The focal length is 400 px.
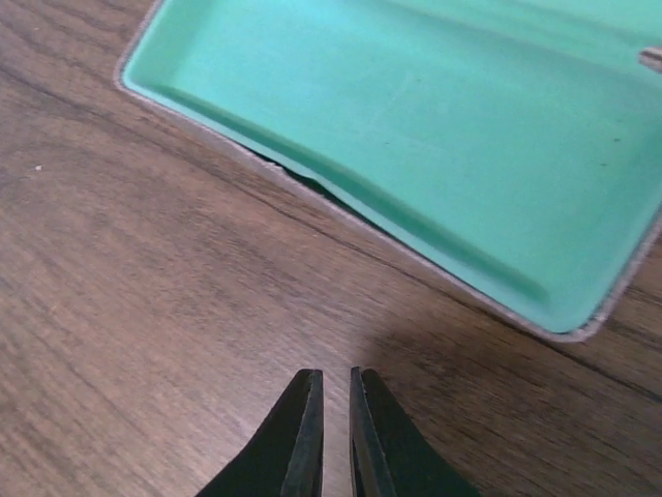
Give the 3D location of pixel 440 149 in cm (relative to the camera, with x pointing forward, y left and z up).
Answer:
(11.8, -3.2, 2.9)

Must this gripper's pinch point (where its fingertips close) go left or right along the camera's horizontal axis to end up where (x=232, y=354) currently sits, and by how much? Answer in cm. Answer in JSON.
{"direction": "left", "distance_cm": 3.2}

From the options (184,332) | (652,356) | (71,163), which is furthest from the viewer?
(71,163)

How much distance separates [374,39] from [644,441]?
13.2cm

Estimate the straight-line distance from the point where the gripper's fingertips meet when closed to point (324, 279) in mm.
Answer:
37

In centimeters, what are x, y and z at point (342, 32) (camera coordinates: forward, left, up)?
(13.4, -0.5, 7.2)

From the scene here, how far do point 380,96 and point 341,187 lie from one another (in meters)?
0.031

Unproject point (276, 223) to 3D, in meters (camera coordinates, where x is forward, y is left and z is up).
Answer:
(0.130, 0.017, 0.008)

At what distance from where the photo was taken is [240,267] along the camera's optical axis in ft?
0.429

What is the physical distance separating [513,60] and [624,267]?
64 millimetres

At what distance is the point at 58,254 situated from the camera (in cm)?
15.5

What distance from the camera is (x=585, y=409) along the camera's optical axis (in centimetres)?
9.7

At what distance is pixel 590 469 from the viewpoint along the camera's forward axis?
0.094 m

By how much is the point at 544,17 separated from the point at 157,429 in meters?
0.173

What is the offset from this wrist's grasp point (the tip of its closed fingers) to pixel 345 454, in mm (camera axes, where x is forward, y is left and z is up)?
(16, -3, -23)

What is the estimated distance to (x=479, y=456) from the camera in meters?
0.102

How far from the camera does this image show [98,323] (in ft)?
0.472

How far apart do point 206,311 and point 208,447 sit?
4.2 cm

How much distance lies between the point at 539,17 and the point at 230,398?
0.478ft

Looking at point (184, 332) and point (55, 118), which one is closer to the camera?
point (184, 332)

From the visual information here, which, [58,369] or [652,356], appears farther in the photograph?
[58,369]

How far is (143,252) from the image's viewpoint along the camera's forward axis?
143 mm

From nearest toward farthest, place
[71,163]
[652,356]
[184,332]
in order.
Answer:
[652,356] < [184,332] < [71,163]

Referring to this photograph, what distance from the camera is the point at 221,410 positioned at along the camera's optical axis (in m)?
0.124

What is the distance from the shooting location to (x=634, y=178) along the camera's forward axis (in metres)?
0.102

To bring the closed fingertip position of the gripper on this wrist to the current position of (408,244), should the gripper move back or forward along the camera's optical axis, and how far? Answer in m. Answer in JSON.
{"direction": "forward", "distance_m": 0.020}
